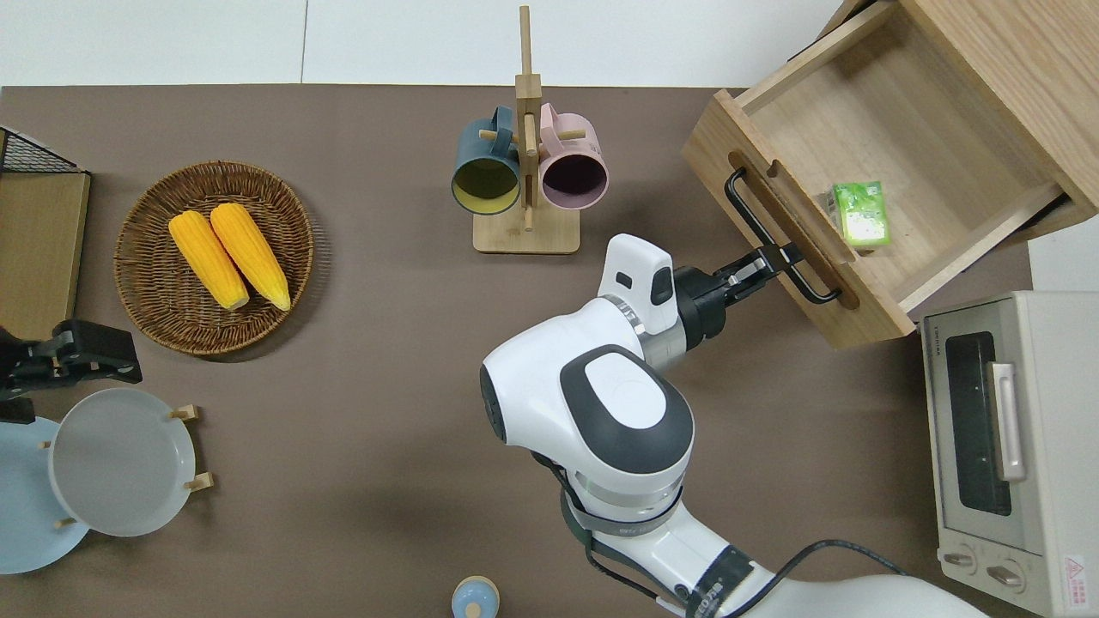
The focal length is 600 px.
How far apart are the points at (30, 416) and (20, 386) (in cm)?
10.8
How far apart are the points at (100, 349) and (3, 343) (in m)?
0.06
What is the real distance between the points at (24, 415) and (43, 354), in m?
0.12
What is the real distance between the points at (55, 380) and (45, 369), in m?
0.01
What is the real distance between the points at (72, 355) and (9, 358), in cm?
3.3
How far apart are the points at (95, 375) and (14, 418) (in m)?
0.09
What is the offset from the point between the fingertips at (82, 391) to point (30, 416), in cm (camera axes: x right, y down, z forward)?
-3.7, 2.0, -1.0
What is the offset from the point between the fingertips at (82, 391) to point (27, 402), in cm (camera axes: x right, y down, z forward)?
-4.2, 0.8, -0.7
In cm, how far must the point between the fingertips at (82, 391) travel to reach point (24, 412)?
4.4
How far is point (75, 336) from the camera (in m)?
0.43
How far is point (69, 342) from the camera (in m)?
0.43
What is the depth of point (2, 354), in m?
0.40
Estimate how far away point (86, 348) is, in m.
0.43
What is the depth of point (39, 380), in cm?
43.8
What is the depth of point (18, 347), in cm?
41.4
